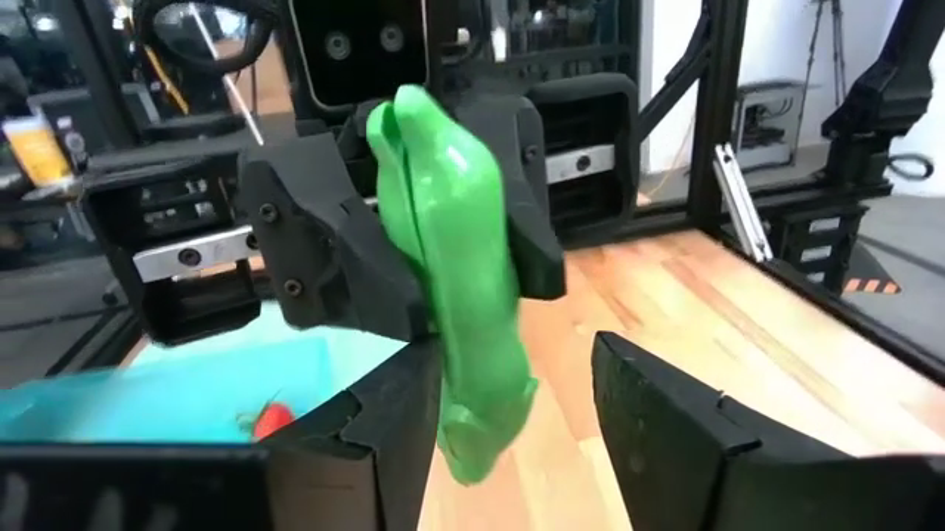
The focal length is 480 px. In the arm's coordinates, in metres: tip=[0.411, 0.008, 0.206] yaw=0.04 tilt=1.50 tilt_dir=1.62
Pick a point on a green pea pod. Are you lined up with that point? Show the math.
Green pea pod: at (440, 196)
Going straight down, the gripper lands at: (520, 353)
Error right in the picture ≈ -0.013 m
Error up in the picture ≈ 0.002 m
Picture right, in the arm's axes = (cos(yaw), sin(yaw)) = (cos(0.04), sin(0.04)) = (0.999, 0.040)
Picture up, in the arm's axes = (-sin(yaw), cos(yaw)) = (-0.040, 0.999)
Move = error right × picture right + error up × picture up = -0.013 × (0.999, 0.040) + 0.002 × (-0.040, 0.999) = (-0.013, 0.001) m
Target = tip + move = (0.411, 0.008) + (-0.013, 0.001) = (0.398, 0.009) m
Length of the move = √((-0.013)² + 0.001²) = 0.013 m
Lined up (within 0.02 m)? 0.013 < 0.02, so yes
